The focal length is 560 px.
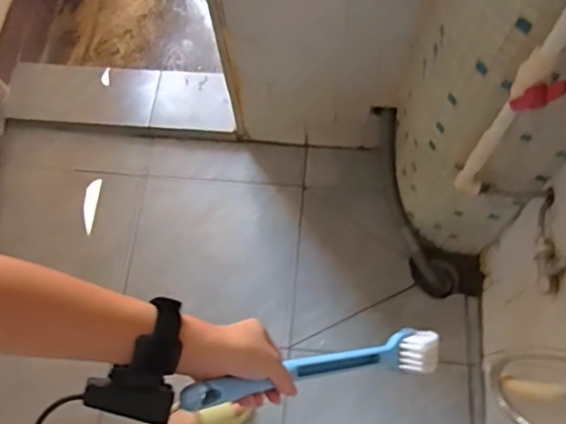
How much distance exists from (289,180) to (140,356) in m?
1.02

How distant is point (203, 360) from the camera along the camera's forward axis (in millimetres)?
450

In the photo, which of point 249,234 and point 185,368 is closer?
point 185,368

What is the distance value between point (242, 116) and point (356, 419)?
750 mm

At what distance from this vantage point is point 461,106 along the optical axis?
2.913ft

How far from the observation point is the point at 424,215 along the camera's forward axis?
4.092 ft

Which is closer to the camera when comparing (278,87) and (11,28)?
(278,87)

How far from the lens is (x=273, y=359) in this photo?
0.49 meters

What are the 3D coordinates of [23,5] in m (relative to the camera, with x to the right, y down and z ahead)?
(-0.729, -0.579, 1.562)

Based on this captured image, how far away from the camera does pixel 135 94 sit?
1483 millimetres

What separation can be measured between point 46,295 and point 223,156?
1.09m

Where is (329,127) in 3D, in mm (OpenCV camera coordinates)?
(114, -208, 1365)

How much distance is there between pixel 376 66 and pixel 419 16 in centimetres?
18.3

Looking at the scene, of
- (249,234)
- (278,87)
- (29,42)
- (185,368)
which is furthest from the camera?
(29,42)

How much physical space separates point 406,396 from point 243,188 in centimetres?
62.7

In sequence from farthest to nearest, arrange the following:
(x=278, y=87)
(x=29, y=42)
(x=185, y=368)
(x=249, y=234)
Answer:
(x=29, y=42)
(x=249, y=234)
(x=278, y=87)
(x=185, y=368)

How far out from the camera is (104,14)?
1.67 meters

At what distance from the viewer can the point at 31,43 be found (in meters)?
1.61

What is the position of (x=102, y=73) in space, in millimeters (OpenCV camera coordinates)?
(-483, -369, 1488)

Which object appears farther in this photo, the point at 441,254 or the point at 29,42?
the point at 29,42

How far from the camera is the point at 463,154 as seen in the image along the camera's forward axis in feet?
3.18

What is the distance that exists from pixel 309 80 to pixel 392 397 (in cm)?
70.9

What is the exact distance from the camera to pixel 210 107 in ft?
4.80
